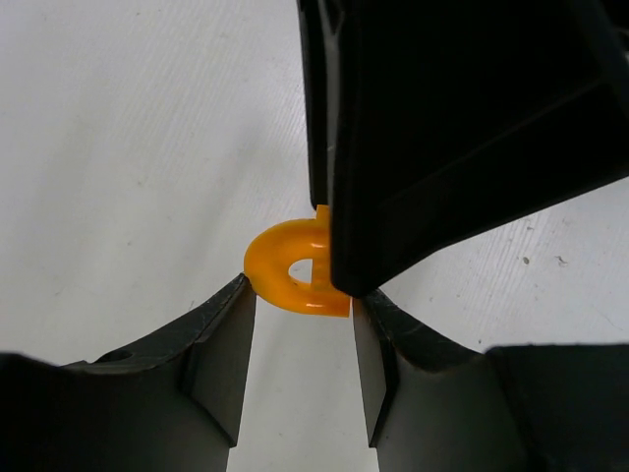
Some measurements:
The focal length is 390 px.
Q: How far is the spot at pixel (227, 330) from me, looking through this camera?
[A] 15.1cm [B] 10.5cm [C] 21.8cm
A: [B]
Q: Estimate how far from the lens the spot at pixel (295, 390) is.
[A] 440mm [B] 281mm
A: [B]
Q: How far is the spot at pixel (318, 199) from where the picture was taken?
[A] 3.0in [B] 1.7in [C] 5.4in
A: [C]
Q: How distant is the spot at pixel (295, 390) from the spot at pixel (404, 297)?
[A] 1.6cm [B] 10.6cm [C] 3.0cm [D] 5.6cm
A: [B]
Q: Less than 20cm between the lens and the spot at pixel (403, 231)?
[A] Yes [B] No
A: [A]
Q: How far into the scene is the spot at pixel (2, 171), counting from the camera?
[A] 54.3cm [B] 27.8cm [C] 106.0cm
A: [B]
